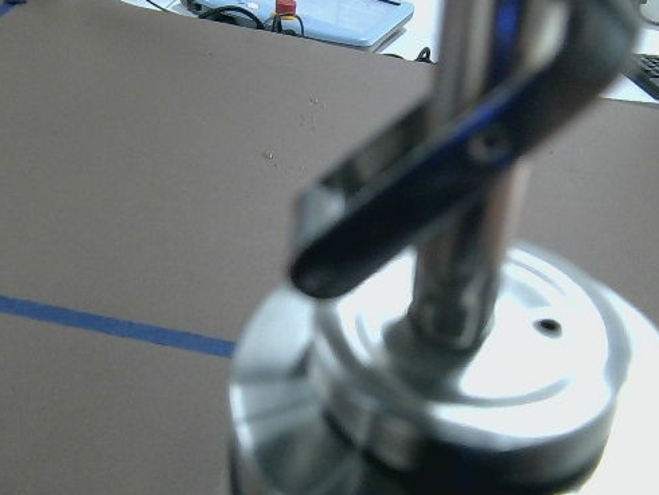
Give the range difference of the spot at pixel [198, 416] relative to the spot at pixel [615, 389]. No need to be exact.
13 cm

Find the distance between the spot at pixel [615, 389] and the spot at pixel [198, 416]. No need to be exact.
18 cm

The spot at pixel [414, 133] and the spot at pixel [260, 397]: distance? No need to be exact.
7 cm

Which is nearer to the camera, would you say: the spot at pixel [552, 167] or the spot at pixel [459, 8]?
the spot at pixel [459, 8]

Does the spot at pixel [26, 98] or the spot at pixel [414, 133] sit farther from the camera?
the spot at pixel [26, 98]

